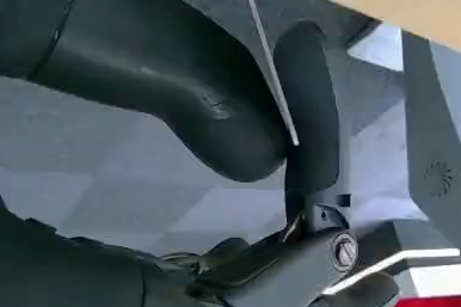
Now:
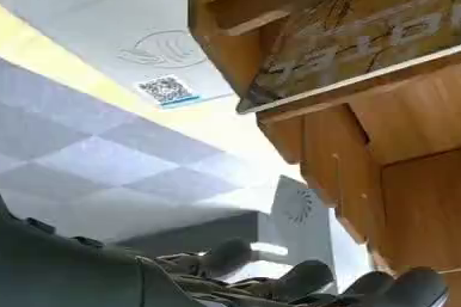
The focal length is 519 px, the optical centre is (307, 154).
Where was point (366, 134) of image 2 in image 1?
out of view
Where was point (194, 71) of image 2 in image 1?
out of view
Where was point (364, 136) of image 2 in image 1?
out of view
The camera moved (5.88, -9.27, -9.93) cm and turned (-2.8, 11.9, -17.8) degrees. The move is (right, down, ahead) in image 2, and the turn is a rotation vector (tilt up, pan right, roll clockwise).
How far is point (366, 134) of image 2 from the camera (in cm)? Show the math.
Same point in image 1: out of view, so can't triangulate
Depth ≈ 22.9 cm
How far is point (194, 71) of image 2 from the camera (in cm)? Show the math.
Same point in image 1: out of view, so can't triangulate
Depth ≈ 23.1 cm
